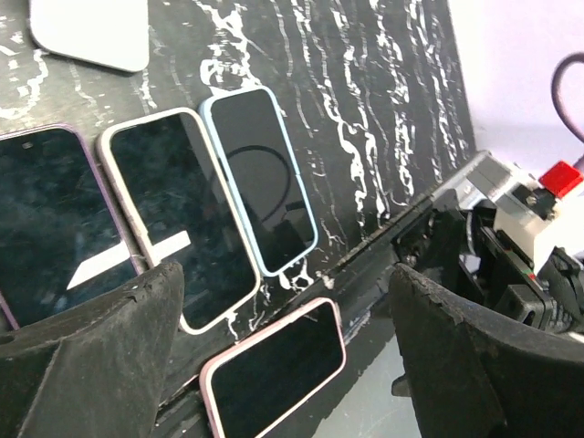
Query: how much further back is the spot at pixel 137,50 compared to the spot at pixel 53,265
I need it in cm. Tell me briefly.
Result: Roughly 4 cm farther from the camera.
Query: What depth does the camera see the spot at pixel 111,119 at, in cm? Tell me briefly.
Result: Looks like 25 cm.
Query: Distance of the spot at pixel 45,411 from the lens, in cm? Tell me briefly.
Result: 6 cm from the camera.
